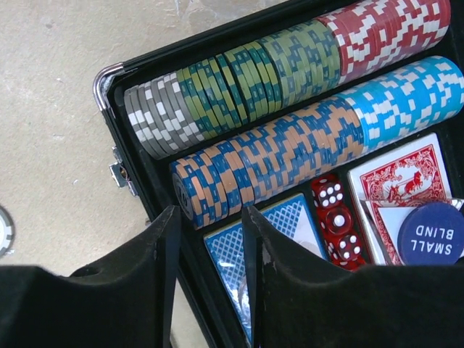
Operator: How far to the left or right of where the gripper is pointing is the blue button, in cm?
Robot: 13.8 to the right
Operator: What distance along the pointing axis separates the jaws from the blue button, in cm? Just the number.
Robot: 1.0
